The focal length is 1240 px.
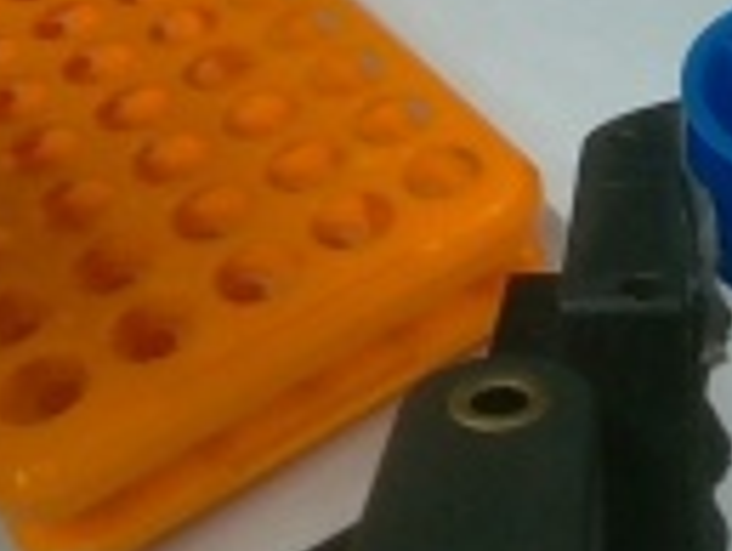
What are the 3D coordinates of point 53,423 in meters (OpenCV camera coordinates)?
(-0.055, 0.026, 0.249)

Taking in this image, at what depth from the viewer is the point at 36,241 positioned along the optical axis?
0.930 feet

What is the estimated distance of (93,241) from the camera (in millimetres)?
281

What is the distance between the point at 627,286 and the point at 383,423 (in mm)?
228

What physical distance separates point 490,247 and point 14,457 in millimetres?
97

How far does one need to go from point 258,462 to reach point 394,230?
56 millimetres

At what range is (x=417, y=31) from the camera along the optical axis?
391mm

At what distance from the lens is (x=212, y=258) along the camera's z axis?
0.885 ft

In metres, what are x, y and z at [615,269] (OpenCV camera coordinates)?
(0.014, 0.000, 0.068)

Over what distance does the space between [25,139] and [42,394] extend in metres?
0.075

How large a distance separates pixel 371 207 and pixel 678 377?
211 millimetres

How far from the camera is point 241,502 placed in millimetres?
288

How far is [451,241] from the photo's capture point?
0.857 feet

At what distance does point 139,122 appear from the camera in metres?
0.313

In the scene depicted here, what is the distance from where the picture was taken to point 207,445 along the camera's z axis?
0.266m

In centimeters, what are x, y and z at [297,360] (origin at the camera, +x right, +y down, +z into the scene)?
(-1.2, 1.6, 25.4)

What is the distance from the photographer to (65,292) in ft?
0.890
